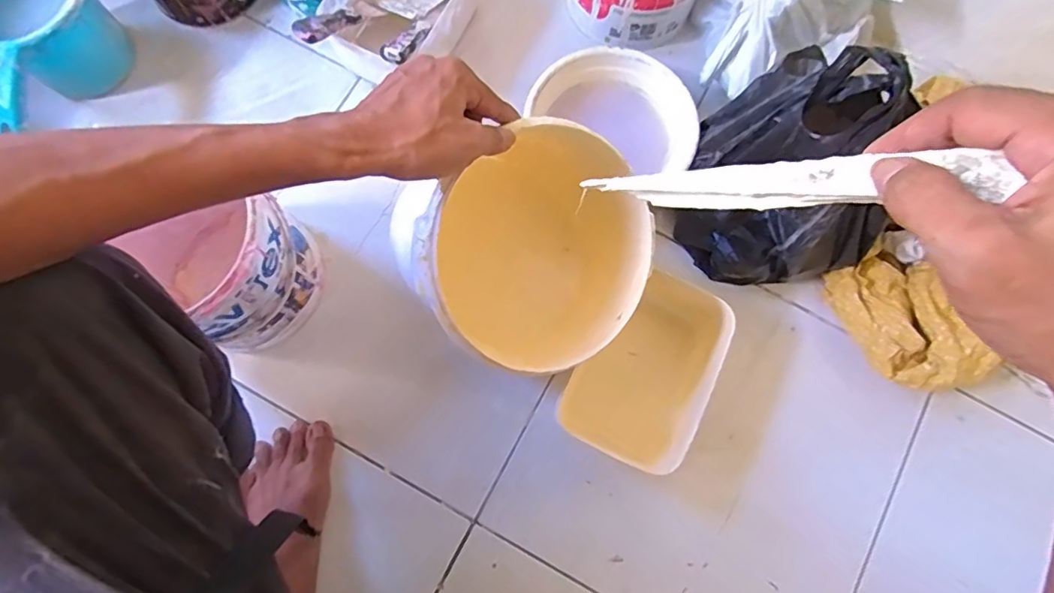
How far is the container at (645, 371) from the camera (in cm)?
61.2
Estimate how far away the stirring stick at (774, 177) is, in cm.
30.5
